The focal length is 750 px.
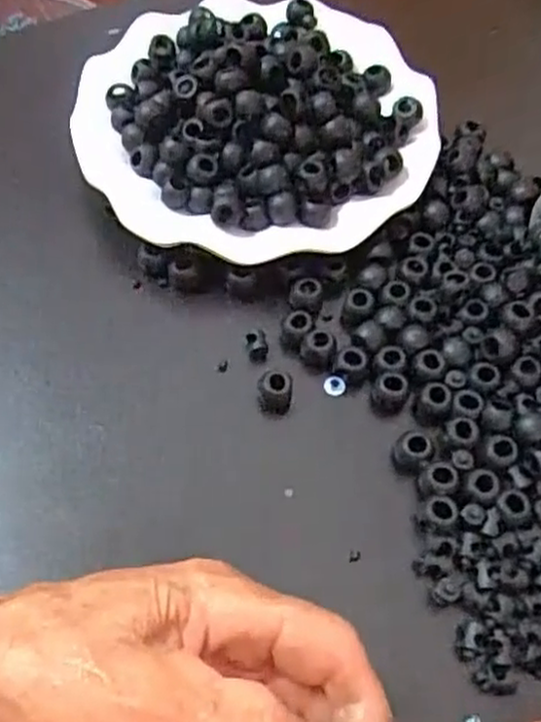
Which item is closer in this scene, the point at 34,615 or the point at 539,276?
the point at 34,615

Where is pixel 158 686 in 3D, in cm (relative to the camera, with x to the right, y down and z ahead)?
(-3.0, 8.7, 20.0)

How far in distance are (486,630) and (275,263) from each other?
0.172 meters

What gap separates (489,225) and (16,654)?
0.279 meters

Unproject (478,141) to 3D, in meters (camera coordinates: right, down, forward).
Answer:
(0.108, -0.115, 0.397)

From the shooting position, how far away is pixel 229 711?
0.655 ft

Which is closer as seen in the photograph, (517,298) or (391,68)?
(517,298)

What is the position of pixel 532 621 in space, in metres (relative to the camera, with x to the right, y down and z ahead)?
(0.094, 0.094, 0.280)

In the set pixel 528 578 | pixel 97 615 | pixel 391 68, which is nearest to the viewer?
pixel 97 615

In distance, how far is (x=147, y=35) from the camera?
1.302 feet

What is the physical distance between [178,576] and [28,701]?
0.053m

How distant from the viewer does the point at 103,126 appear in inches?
14.94

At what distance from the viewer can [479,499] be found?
0.299 meters

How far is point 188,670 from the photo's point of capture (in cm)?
20.5

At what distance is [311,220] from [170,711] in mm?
228

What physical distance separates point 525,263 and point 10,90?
0.274m

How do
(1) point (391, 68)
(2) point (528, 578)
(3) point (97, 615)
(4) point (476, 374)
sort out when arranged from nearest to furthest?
(3) point (97, 615) → (2) point (528, 578) → (4) point (476, 374) → (1) point (391, 68)

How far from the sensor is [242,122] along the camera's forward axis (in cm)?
35.2

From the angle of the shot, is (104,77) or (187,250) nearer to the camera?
(187,250)

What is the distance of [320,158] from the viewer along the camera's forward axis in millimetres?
354

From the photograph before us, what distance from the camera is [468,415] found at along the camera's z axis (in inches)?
12.45

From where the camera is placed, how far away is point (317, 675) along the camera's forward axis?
0.229 metres

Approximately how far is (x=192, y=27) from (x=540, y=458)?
0.924ft
